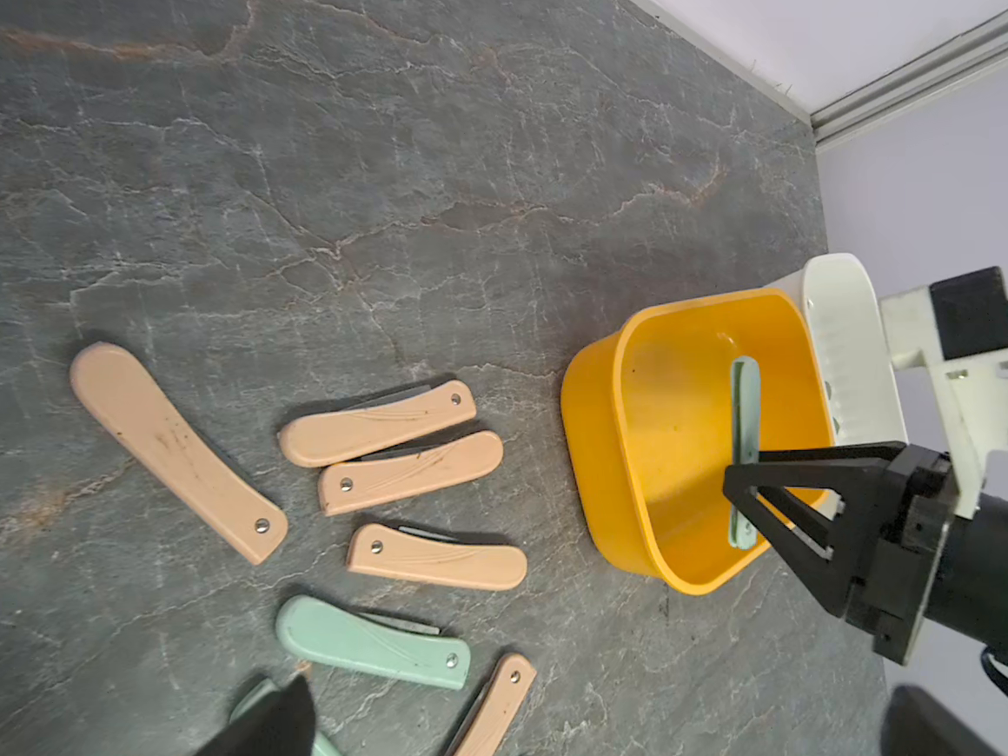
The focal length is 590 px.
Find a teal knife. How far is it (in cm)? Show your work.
Pixel: (372, 644)
Endpoints: (276, 621), (469, 667)
Size in the image = sqrt((469 - 276)^2 + (667 - 621)^2) = 198 px
Actual size ≈ 9.6 cm
Depth = focal length * actual size / size in the image = 590 * 9.6 / 198 = 28.6 cm
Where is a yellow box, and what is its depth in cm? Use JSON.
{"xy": [644, 390], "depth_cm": 43.5}
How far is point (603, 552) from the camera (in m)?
0.376
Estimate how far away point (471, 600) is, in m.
0.317
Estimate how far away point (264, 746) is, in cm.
8.3
